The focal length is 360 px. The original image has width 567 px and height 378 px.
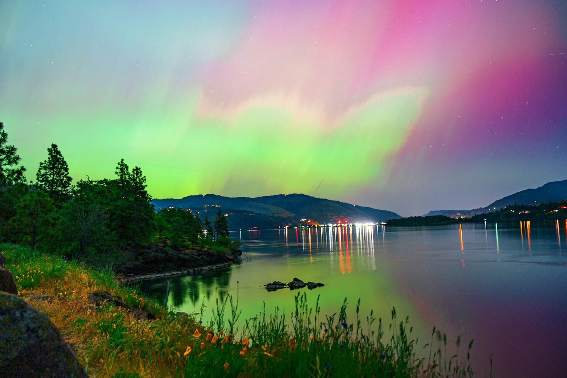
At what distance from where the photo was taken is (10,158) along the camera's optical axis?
33656 millimetres

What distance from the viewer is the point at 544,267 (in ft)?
201

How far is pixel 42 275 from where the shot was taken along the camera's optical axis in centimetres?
1143

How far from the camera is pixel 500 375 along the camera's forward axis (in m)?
23.1

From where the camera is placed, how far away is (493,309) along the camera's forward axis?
125ft

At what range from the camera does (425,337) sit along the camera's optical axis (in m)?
28.7

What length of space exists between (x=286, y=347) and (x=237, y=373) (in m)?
1.61

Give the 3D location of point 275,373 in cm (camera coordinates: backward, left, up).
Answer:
(-550, 13, -283)

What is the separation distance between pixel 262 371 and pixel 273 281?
5571 centimetres

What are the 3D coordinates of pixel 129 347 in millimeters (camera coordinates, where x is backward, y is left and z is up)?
(-6207, 2664, -2735)

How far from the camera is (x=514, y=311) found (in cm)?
3722

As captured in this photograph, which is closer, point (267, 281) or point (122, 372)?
point (122, 372)

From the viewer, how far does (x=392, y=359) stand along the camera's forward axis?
8477 mm

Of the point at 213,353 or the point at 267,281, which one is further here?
the point at 267,281

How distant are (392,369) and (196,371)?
13.6 feet

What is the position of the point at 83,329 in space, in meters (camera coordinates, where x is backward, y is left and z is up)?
(-7.02, 3.92, -2.76)

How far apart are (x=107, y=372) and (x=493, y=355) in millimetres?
27703

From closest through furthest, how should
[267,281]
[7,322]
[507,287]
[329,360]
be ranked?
[7,322], [329,360], [507,287], [267,281]

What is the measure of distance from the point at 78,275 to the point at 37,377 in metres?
10.2

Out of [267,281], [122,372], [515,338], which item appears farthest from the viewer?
[267,281]

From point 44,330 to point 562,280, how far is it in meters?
63.5

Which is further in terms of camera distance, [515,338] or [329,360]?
[515,338]

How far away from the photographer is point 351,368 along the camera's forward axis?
5949mm
